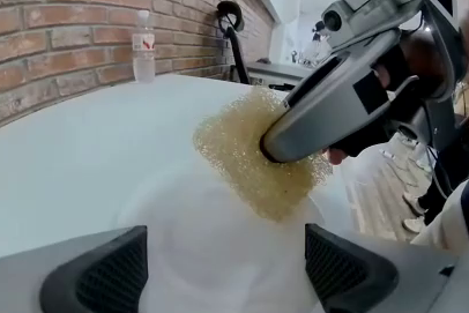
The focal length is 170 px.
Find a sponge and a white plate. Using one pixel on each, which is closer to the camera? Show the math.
Sponge: pixel (228, 136), depth: about 11.6 cm
White plate: pixel (228, 283), depth: about 9.0 cm
Depths: 9.0 < 11.6
Closer to the camera: white plate
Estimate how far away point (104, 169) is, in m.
0.165
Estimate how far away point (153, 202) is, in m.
0.138
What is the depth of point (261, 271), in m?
0.097
